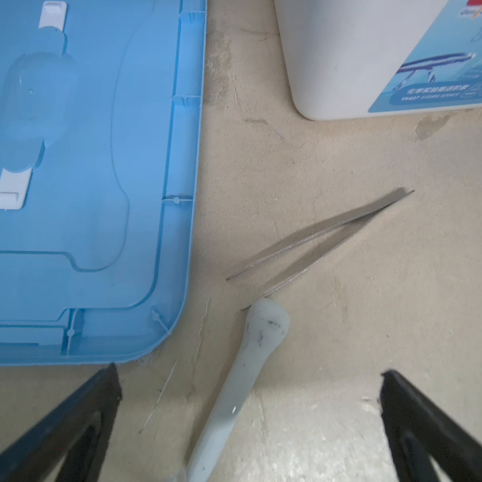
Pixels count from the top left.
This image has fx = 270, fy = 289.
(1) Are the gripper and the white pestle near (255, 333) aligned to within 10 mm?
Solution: no
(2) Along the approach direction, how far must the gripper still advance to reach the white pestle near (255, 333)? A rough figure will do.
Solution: 48 mm
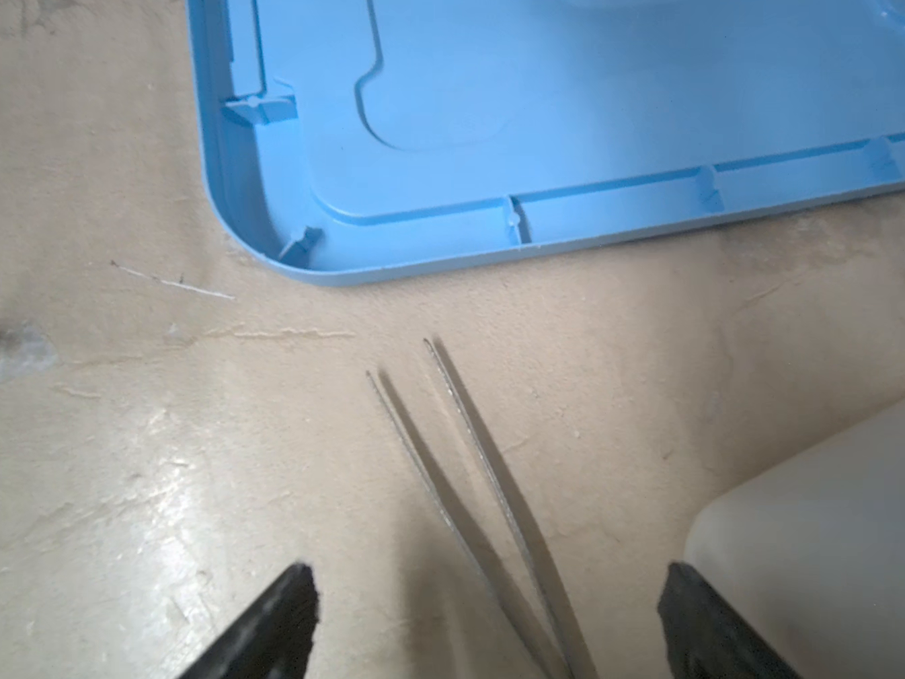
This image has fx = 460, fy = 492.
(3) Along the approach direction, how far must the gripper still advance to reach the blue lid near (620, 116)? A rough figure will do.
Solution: 125 mm
